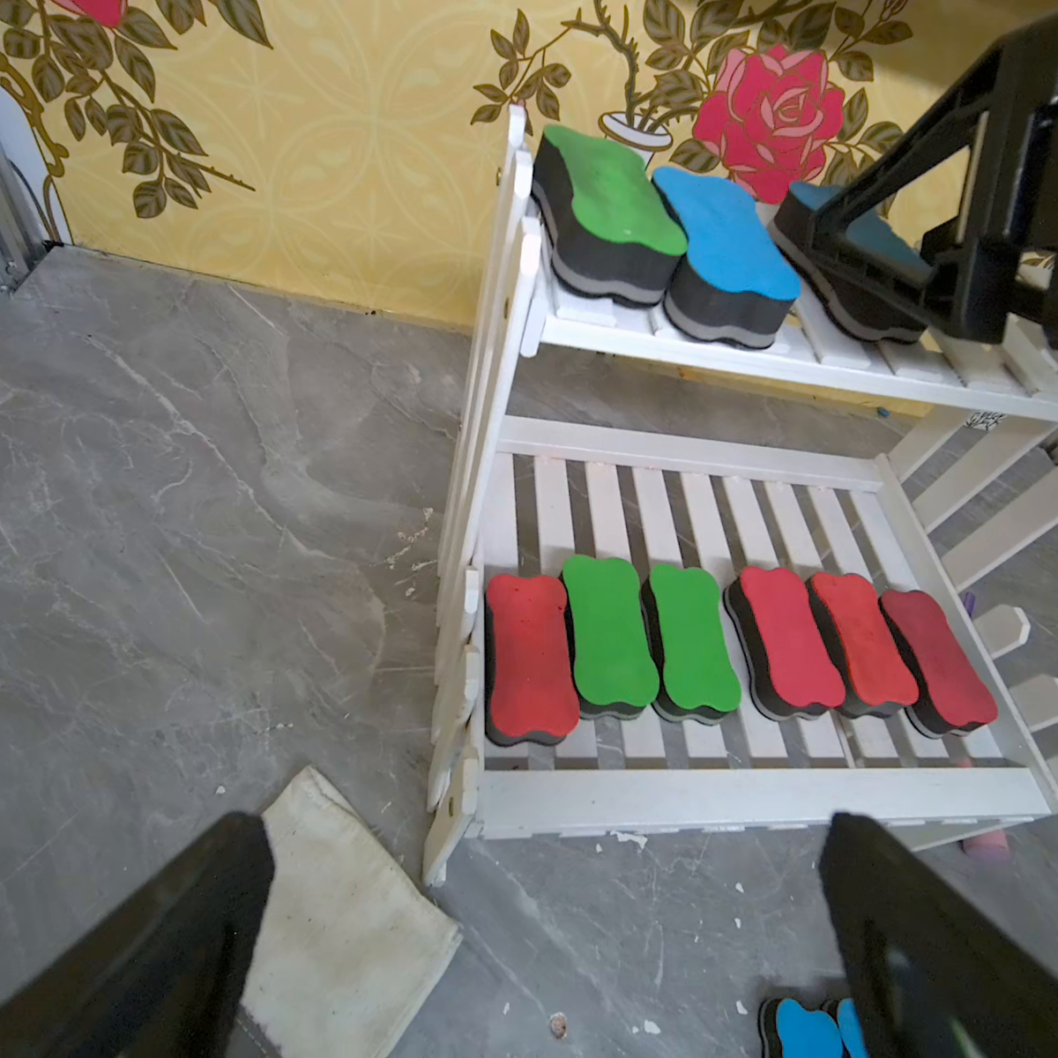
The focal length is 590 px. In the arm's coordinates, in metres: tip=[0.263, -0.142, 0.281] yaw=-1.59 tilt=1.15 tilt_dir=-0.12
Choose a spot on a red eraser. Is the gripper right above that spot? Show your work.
Red eraser: pixel (529, 666)
Going straight down, the gripper lands at: (417, 958)
Gap right in the picture ≈ 0.026 m
Gap up in the picture ≈ 0.088 m
Picture right, in the arm's axes = (cos(yaw), sin(yaw)) = (cos(-1.59), sin(-1.59)) = (-0.019, -1.000)
Picture up, in the arm's axes = (-sin(yaw), cos(yaw)) = (1.000, -0.019)
Move = gap right · picture right + gap up · picture up = 0.026 · (-0.019, -1.000) + 0.088 · (1.000, -0.019) = (0.088, -0.028) m
Goal = tip + move = (0.263, -0.142) + (0.088, -0.028) = (0.351, -0.170) m
Length of the move = √(0.088² + (-0.028)²) = 0.092 m
Lined up (within 0.02 m)? 0.092 ≥ 0.02, so no
